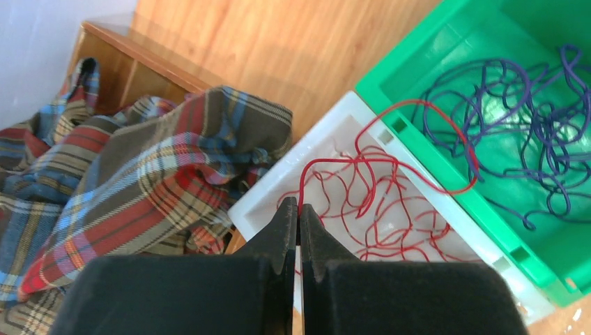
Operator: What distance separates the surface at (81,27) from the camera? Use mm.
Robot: 305 millimetres.
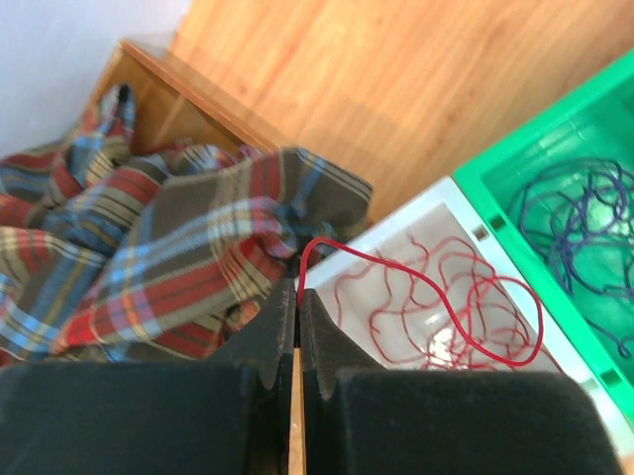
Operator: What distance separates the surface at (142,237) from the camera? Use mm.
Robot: 240 millimetres.
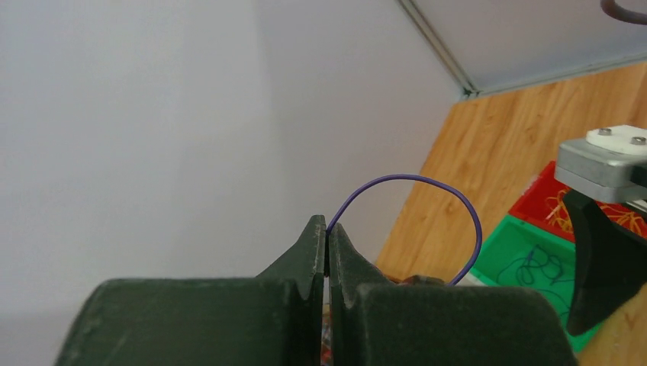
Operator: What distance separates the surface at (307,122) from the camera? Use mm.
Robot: 736 millimetres.
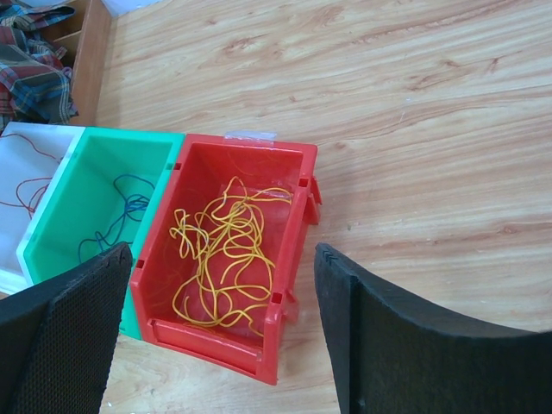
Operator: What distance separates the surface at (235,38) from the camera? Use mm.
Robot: 482 millimetres.
